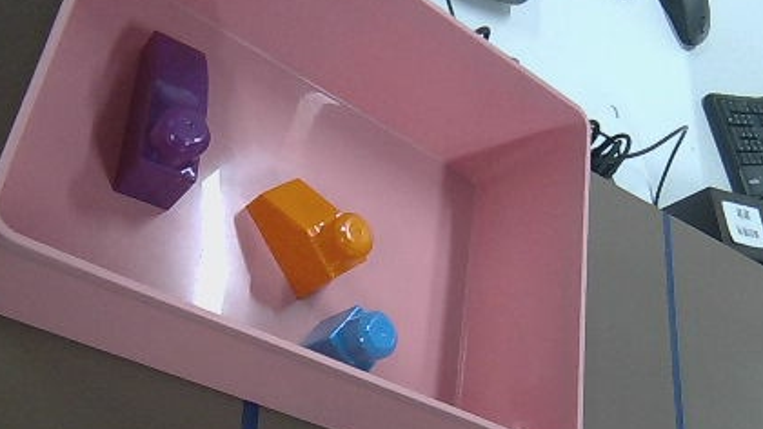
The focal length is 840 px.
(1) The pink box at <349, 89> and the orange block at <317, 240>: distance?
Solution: Around 14.1 cm, point to point.
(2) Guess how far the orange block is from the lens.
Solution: The depth is 47.2 cm.
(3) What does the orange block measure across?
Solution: Looks like 4.7 cm.
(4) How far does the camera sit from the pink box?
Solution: 55.9 cm.
